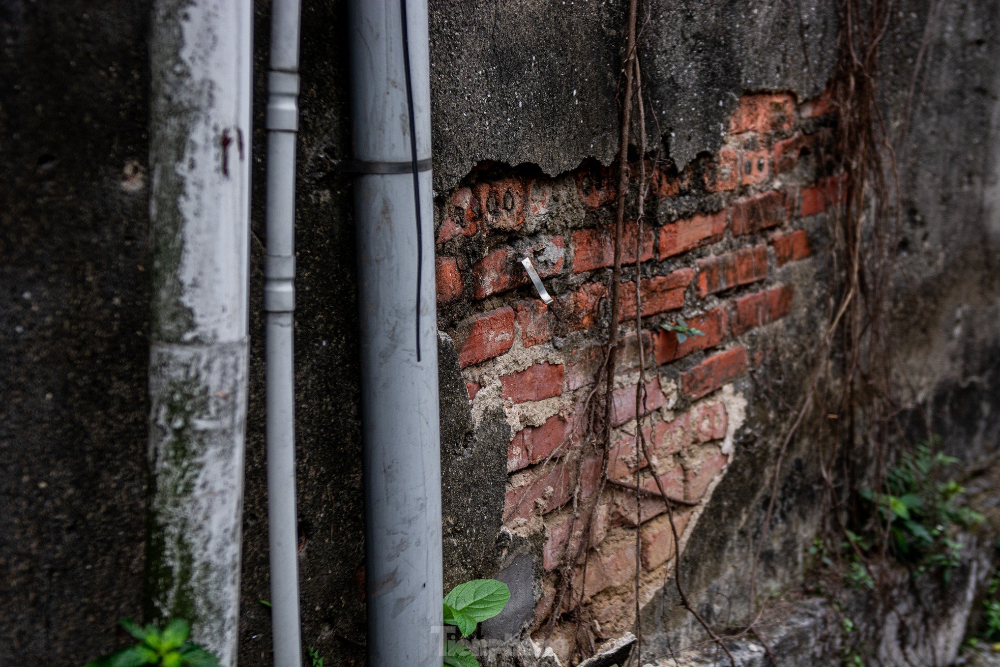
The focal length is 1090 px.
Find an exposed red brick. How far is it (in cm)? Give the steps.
Pixel: (512, 268)
Edges: (473, 282), (564, 246)
Span in pixels = sqrt((564 - 473)^2 + (282 - 246)^2) = 98 px
Physical span ≈ 14.2 cm
Depth = focal length * physical span / span in pixels = 1090 * 14.2 / 98 = 157.9 cm
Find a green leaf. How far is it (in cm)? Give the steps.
Pixel: (479, 598)
Edges: (444, 602), (509, 595)
Span in pixels = sqrt((509 - 444)^2 + (602 - 595)^2) = 65 px
Physical span ≈ 9.0 cm
Depth = focal length * physical span / span in pixels = 1090 * 9.0 / 65 = 150.9 cm
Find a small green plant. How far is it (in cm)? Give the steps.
Pixel: (921, 509)
Edges: (913, 449), (930, 569)
Span in pixels = sqrt((930 - 913)^2 + (569 - 449)^2) = 121 px
Physical span ≈ 27.3 cm
Depth = focal length * physical span / span in pixels = 1090 * 27.3 / 121 = 245.9 cm
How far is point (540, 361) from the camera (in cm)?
165.9
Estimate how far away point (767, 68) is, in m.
1.943
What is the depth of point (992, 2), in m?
2.549
